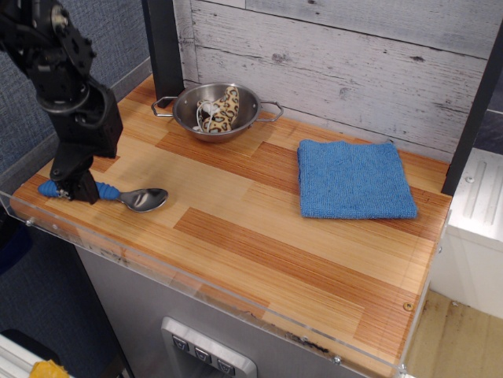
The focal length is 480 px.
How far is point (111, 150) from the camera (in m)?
0.397
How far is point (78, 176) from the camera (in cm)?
39.8
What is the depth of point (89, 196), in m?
0.422
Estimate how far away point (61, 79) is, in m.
0.343
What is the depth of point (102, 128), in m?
0.374
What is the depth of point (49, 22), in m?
0.298
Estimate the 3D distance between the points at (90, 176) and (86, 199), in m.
0.039
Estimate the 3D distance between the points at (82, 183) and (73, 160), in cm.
2.2
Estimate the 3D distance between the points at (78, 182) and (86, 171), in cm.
1.1
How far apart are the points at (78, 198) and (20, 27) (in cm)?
19.8
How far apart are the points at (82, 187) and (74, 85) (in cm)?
9.2
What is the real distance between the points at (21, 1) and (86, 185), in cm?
16.5
